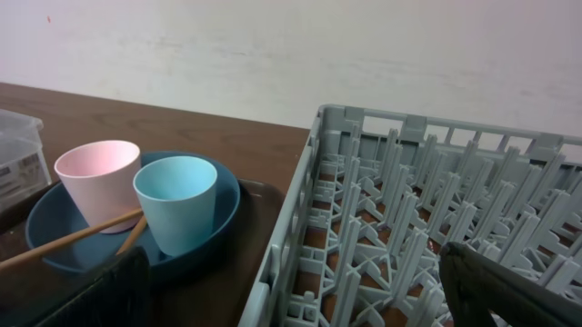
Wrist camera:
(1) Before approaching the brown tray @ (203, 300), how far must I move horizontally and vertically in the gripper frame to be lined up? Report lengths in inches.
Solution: 3.1 inches to the left, 6.1 inches down.
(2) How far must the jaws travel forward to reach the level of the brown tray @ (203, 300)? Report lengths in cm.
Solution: 11.9 centimetres.
